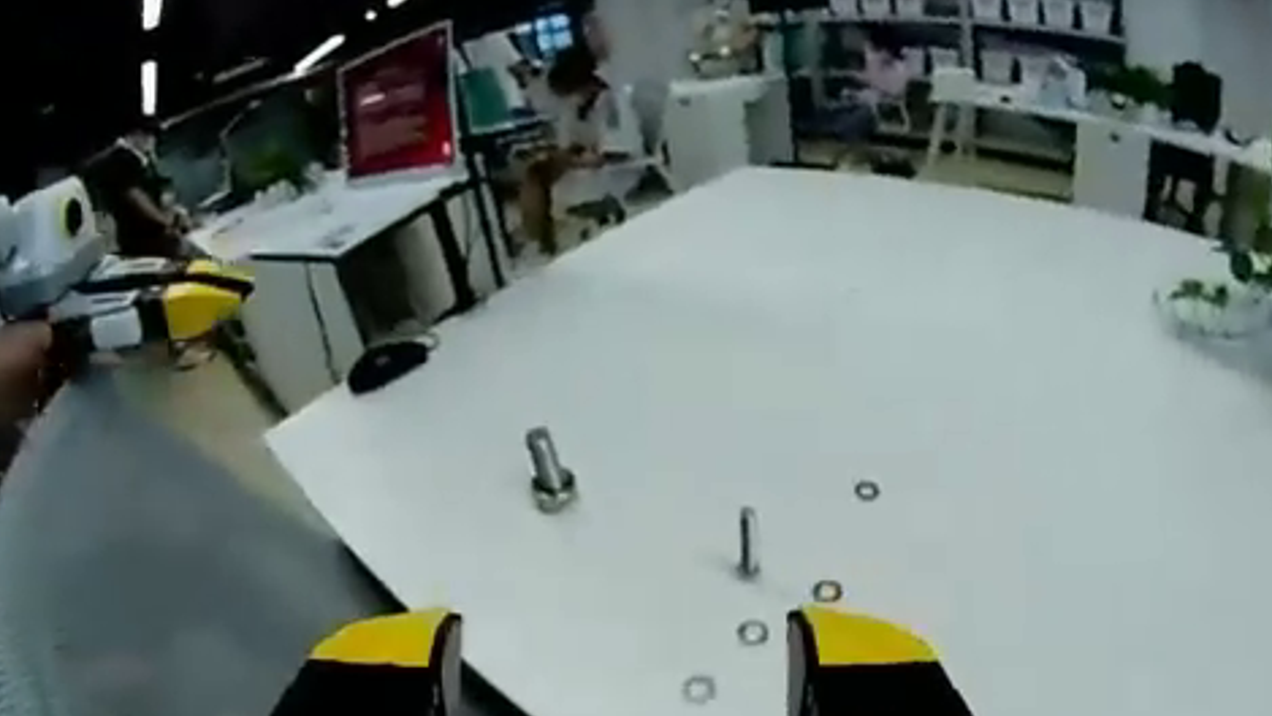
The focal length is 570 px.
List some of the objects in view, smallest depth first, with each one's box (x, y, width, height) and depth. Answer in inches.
- small metal bolt: [526, 426, 52, 87]; 17.5 in
- black computer mouse: [347, 339, 84, 54]; 27.3 in
- red computer monitor: [336, 22, 125, 160]; 34.3 in
- white desk: [190, 179, 306, 233]; 90.2 in
- white desk: [662, 76, 133, 114]; 143.0 in

